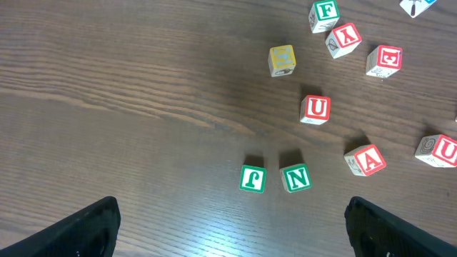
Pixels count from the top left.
Input: In top-left-origin pixel coordinates, is the y of the yellow-faced cube at (281, 56) minus the y of the green-edged cube at (253, 179) positive or negative? Return JSON.
Output: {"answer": "negative"}
Input: Pick the item nearer the photo's right edge: the block at (437, 148) or the green-edged cube at (253, 179)? Return JSON.
Output: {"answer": "the block"}
Input: Put a dot at the midpoint of the block at (437, 148) and the green-edged cube at (253, 179): is the green-edged cube at (253, 179) to the dot's left or right? Return JSON.
Output: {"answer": "left"}
Input: Is the gripper's left side, from the camera's view, the side facing the yellow-faced cube at (281, 56)? Return JSON.
Output: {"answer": "no"}
